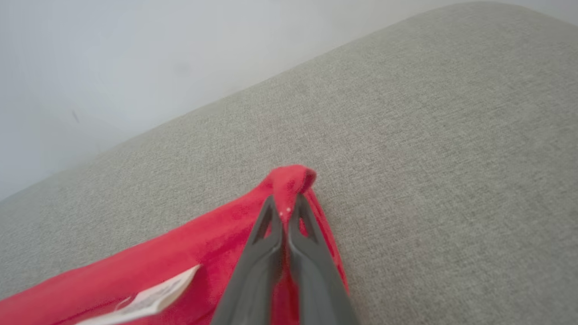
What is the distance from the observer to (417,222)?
123 millimetres

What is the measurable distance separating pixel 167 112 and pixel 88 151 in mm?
165

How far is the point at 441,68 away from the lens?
0.624ft

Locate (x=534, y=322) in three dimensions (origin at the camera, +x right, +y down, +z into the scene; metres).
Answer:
(0.083, 0.054, 0.088)

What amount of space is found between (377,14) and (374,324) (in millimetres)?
356

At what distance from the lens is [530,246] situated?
4.08 inches

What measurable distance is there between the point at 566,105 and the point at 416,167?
3.49 inches

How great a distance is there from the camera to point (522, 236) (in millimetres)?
107

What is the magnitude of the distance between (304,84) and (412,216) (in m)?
0.140

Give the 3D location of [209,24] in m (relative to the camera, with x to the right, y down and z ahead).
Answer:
(-0.095, -0.166, 0.342)

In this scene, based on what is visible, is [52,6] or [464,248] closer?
[464,248]

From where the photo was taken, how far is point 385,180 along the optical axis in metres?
0.143

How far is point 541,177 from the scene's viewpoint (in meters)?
0.120

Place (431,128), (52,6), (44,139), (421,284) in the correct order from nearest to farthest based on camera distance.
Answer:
1. (421,284)
2. (431,128)
3. (52,6)
4. (44,139)

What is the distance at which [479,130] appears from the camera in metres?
0.147

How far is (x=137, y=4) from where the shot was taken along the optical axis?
318mm

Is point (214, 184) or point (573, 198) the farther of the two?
point (214, 184)

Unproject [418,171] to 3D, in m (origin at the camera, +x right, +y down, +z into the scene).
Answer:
(0.065, 0.004, 0.140)

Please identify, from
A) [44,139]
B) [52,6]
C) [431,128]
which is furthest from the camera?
[44,139]

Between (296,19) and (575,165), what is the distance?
0.311m

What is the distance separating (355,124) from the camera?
0.176 m

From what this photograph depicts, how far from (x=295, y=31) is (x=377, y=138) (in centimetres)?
25.0

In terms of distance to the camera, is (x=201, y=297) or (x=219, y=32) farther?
(x=219, y=32)
